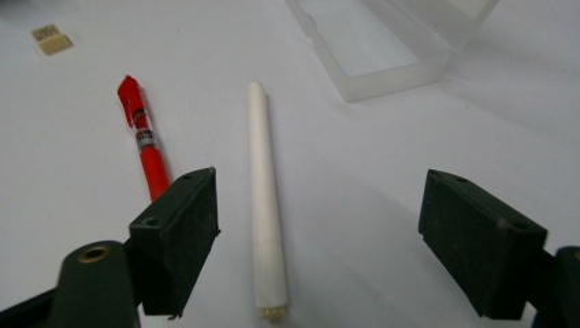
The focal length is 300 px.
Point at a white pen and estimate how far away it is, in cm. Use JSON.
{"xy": [268, 272], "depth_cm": 12.4}
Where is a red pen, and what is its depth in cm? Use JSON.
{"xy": [129, 90], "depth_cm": 21.3}
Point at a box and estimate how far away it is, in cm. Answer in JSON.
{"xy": [385, 41], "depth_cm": 23.7}
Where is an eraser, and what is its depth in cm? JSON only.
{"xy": [54, 41], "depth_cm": 27.7}
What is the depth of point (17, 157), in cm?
19.5
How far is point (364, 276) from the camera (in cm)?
12.6
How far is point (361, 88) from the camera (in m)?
0.19
